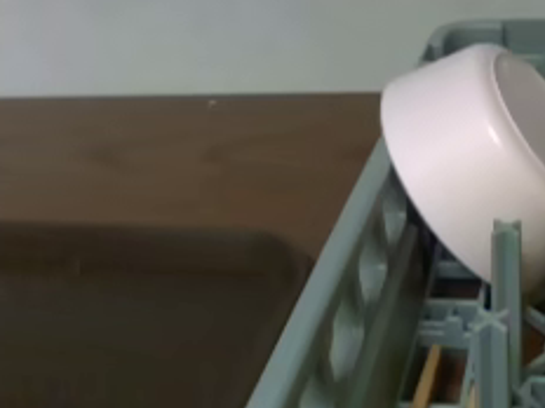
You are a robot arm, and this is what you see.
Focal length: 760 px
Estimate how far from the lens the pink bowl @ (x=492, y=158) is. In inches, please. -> Roughly 11.6 inches.
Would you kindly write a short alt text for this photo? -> A pale pink bowl rests tilted in a grey rack beside a dark tray on a brown wooden surface.
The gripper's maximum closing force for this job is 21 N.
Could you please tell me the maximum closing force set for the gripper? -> The gripper's maximum closing force is set to 21 N.
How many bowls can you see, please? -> One
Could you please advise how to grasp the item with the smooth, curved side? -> Gently, by its rim
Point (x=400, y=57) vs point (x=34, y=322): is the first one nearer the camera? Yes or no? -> no
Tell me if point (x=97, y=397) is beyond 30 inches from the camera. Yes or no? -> no
